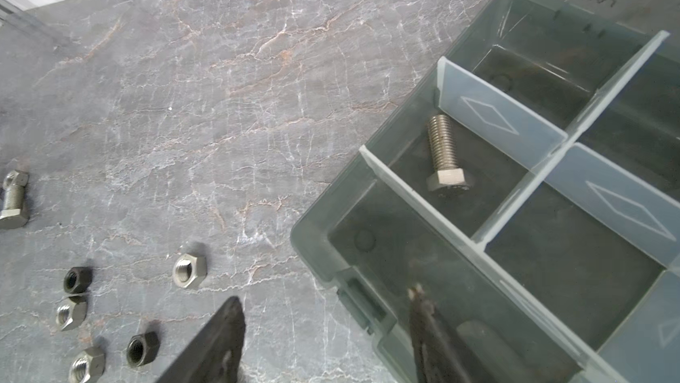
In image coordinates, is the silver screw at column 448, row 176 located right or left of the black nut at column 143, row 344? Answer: right
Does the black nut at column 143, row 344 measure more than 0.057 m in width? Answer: no
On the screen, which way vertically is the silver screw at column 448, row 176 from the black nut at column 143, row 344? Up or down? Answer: up
